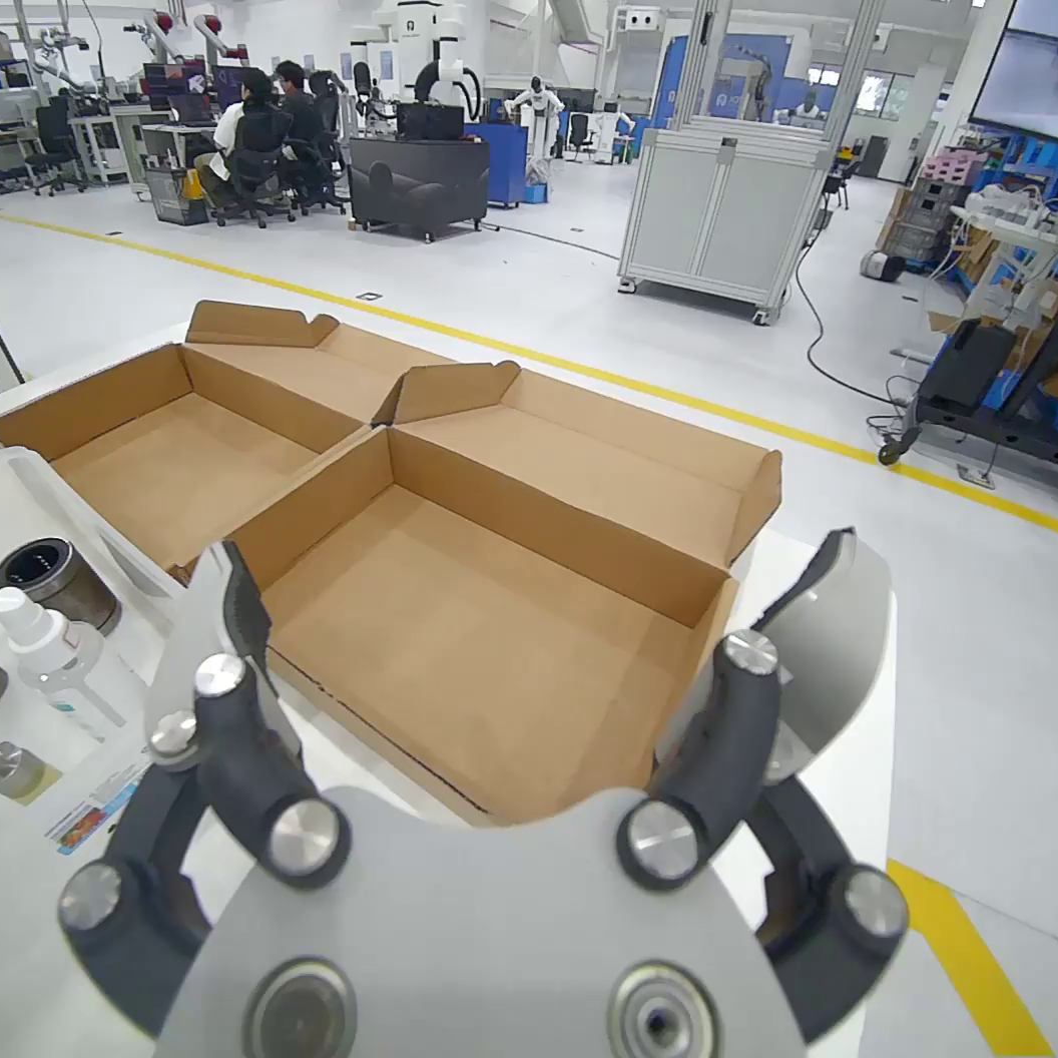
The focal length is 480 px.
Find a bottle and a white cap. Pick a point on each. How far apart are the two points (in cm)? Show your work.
Bottle: at (65, 659), depth ≈ 23.4 cm
White cap: at (34, 629), depth ≈ 22.2 cm
Gap across the image ≈ 1.9 cm
Depth gap = 23.4 - 22.2 = 1.2 cm
Straight-line distance = √(gap across the image² + depth gap²) = √(1.9² + 1.2²) = 2.2 cm
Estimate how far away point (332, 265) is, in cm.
313.5
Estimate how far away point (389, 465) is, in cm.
47.4
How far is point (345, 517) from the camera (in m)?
0.444
